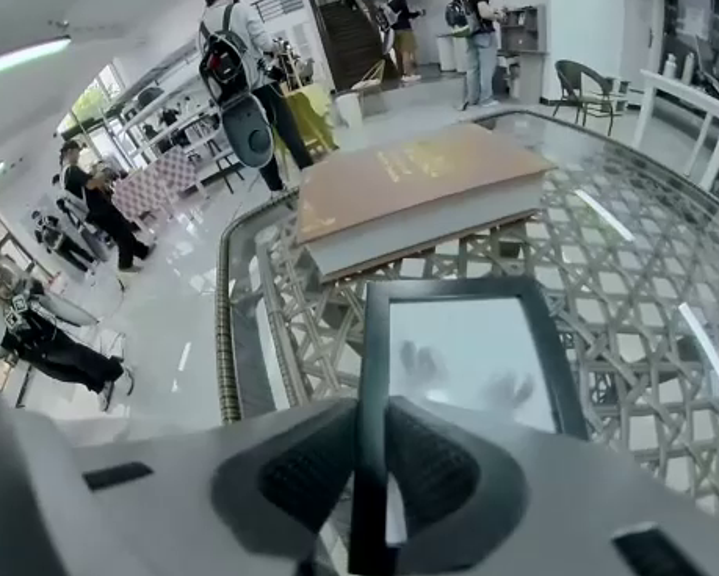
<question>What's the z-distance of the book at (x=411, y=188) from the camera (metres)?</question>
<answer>The depth is 0.171 metres.</answer>
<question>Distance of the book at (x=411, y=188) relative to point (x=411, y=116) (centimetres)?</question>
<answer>Estimated: 317.0 centimetres.</answer>
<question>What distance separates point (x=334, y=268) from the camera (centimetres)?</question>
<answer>Looks like 19.5 centimetres.</answer>
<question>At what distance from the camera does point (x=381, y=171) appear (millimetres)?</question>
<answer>Approximately 201 millimetres.</answer>
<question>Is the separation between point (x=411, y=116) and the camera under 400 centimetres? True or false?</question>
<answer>True.</answer>
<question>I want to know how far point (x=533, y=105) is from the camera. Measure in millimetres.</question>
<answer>Somewhere near 2035 millimetres.</answer>
